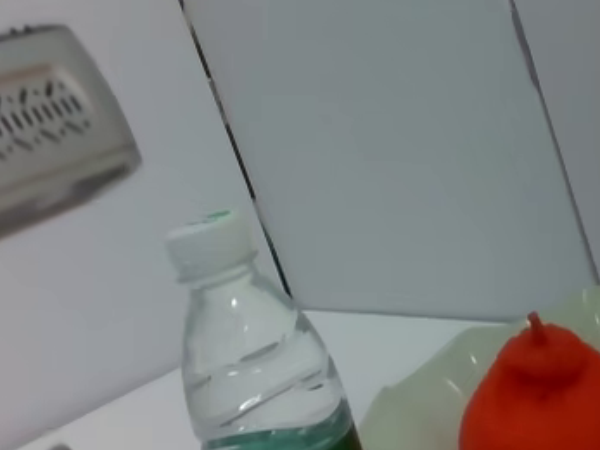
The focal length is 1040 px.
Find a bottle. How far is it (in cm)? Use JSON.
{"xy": [279, 440], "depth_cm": 39.7}
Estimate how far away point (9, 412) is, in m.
0.841
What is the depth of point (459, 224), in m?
0.756
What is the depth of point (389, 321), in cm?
84.7
